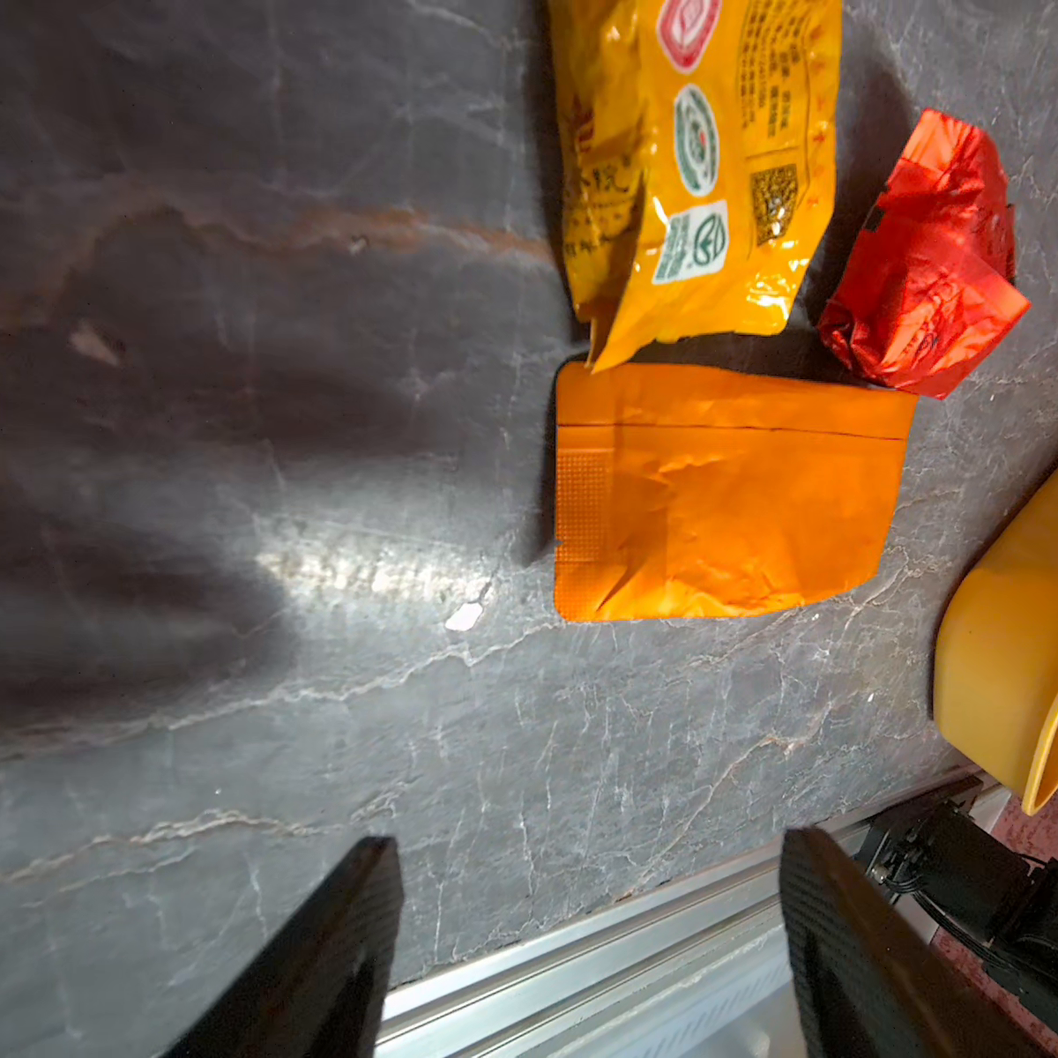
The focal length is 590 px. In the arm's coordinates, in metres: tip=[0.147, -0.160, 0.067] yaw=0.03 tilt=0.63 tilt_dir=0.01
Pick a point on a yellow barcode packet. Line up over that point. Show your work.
Yellow barcode packet: pixel (696, 85)
Spot straight below the gripper: (441, 657)
Offset right in the picture: about 0.045 m
Offset up in the picture: about 0.103 m
Picture right, in the arm's axes = (cos(yaw), sin(yaw)) = (cos(0.03), sin(0.03)) = (1.000, 0.030)
Picture up, in the arm's axes = (-sin(yaw), cos(yaw)) = (-0.030, 1.000)
Move = offset right * picture right + offset up * picture up = 0.045 * (1.000, 0.030) + 0.103 * (-0.030, 1.000) = (0.042, 0.104) m
Goal = tip + move = (0.147, -0.160) + (0.042, 0.104) = (0.189, -0.056) m
Length of the move = sqrt(0.042^2 + 0.104^2) = 0.112 m
Already lined up (within 0.02 m)? 0.112 >= 0.02, so no
